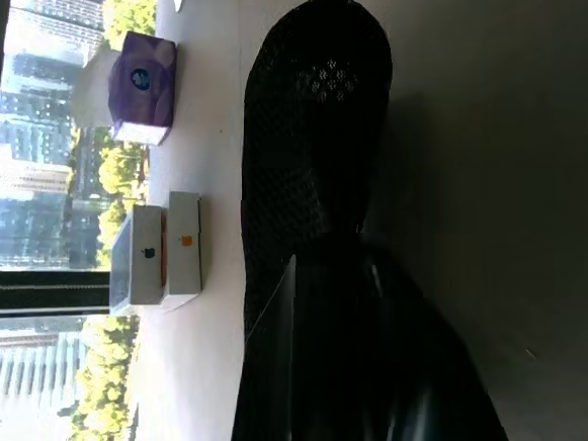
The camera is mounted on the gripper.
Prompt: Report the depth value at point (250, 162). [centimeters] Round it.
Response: about 12 centimeters

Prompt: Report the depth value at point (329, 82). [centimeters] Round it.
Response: about 11 centimeters

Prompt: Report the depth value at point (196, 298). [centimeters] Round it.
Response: about 39 centimeters

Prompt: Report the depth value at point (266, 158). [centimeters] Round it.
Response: about 12 centimeters

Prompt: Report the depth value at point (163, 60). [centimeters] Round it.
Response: about 55 centimeters

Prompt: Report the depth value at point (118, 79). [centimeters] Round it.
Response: about 53 centimeters

